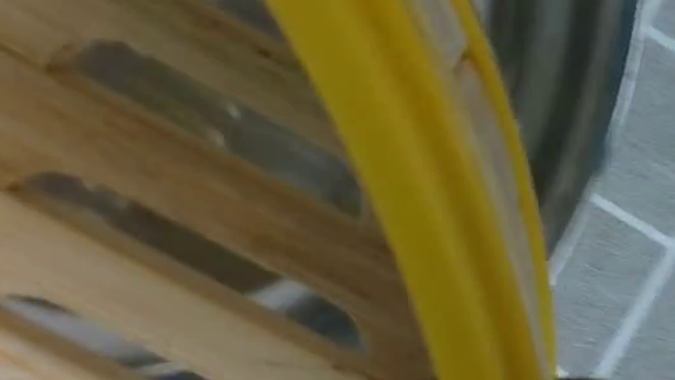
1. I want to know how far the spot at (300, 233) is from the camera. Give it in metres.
0.116 metres
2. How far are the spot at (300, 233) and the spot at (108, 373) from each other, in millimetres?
25 millimetres
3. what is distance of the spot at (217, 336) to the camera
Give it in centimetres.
11.9 centimetres
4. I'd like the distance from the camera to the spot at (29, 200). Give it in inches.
4.6 inches
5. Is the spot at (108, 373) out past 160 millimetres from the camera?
No
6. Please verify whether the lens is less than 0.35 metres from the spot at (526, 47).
Yes
